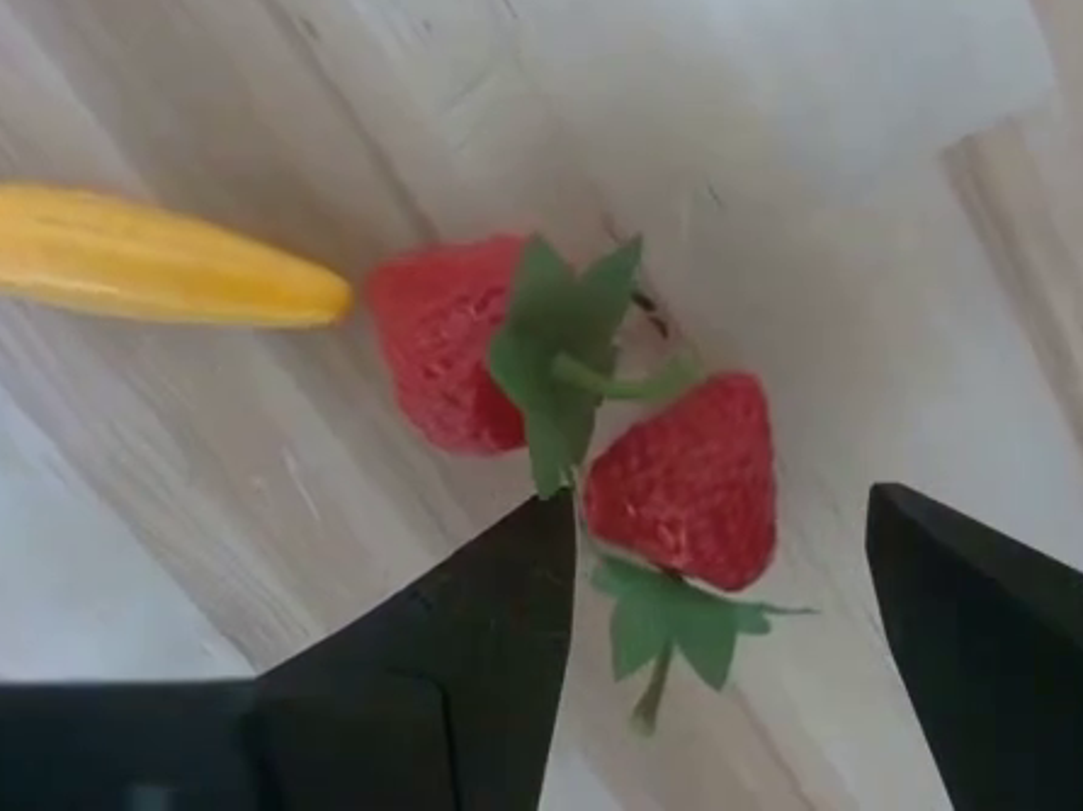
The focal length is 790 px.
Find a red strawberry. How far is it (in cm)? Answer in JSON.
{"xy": [438, 292], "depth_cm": 10.7}
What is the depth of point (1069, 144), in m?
0.125
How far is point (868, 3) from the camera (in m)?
0.117
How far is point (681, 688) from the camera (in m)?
0.155
